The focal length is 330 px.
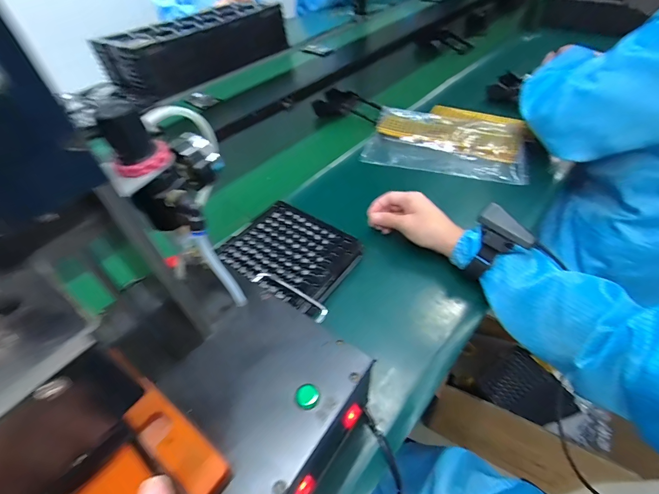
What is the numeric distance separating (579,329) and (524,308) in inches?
2.12

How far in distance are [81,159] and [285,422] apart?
20.6 cm

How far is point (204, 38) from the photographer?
1.016 meters

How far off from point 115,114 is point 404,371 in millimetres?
354

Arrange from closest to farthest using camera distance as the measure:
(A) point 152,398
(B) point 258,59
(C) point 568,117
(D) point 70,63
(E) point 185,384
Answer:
(A) point 152,398, (E) point 185,384, (C) point 568,117, (B) point 258,59, (D) point 70,63

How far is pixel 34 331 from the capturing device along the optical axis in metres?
0.136

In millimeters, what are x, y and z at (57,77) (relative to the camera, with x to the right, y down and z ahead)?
(-1710, -1064, 2089)

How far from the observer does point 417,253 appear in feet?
1.603

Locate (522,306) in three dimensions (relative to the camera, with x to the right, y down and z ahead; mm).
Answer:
(225, 69, 387)

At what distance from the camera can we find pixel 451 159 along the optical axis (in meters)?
0.639

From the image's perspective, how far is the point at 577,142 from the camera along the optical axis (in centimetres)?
55.0

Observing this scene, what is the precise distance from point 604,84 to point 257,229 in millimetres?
547

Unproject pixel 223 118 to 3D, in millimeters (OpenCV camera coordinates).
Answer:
(-378, -459, 1186)

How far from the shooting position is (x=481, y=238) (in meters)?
0.407

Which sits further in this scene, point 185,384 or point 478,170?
point 478,170

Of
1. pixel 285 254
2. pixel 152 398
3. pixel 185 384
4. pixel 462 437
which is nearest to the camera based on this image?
pixel 152 398

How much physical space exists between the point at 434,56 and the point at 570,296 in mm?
995

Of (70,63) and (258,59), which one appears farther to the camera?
(70,63)

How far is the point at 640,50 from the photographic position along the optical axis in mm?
446

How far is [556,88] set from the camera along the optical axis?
1.744 feet

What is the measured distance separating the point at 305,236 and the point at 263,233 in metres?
0.062

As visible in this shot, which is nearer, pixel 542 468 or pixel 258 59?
pixel 542 468

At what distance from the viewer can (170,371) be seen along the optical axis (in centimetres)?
26.9
